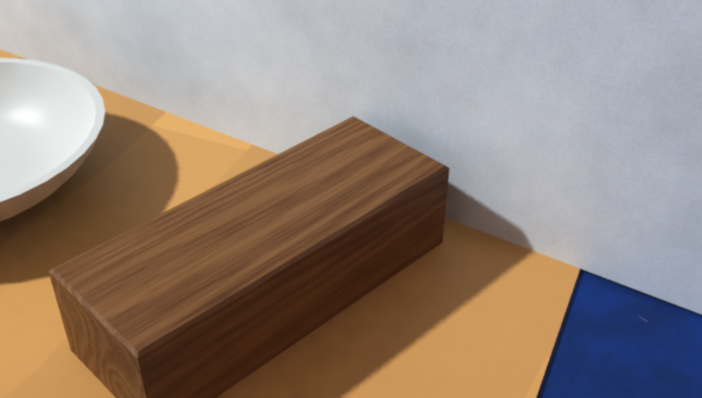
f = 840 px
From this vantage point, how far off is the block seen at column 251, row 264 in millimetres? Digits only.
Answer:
206
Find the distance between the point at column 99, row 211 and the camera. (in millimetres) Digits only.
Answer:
271
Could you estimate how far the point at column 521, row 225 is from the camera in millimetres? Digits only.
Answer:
254
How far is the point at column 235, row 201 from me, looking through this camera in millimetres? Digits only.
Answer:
226
